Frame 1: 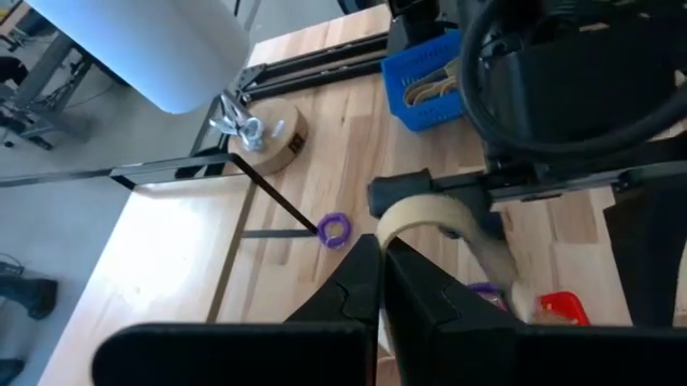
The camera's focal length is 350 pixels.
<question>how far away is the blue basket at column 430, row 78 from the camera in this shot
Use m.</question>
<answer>0.504</answer>
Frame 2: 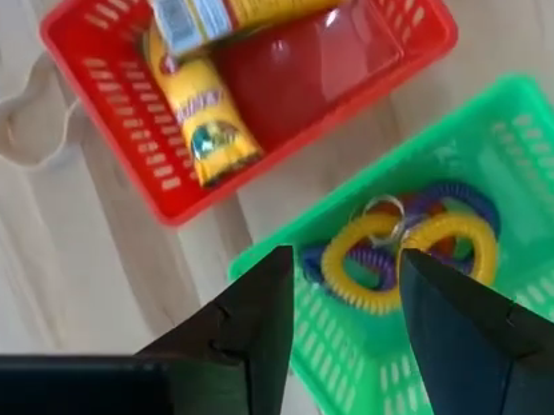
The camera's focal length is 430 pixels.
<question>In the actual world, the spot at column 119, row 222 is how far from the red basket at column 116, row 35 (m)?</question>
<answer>0.110</answer>
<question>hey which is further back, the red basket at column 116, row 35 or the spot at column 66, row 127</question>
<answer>spot at column 66, row 127</answer>
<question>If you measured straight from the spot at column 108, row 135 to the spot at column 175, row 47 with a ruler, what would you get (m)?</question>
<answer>0.051</answer>
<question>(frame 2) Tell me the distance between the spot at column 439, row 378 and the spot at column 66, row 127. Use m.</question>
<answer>0.253</answer>
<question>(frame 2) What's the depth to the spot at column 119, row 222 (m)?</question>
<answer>0.274</answer>
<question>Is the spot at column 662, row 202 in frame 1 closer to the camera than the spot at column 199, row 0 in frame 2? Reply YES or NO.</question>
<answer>YES</answer>
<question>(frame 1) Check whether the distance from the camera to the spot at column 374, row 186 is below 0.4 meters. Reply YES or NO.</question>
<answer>YES</answer>
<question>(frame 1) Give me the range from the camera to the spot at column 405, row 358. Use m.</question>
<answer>0.079</answer>
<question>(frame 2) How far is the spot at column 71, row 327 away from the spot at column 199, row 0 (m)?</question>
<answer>0.224</answer>
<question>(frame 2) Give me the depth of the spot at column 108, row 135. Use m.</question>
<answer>0.203</answer>
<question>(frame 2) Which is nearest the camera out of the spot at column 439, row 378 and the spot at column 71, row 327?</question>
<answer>spot at column 439, row 378</answer>
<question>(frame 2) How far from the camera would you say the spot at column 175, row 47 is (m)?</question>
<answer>0.201</answer>
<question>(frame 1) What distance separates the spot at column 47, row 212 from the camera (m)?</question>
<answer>2.537</answer>
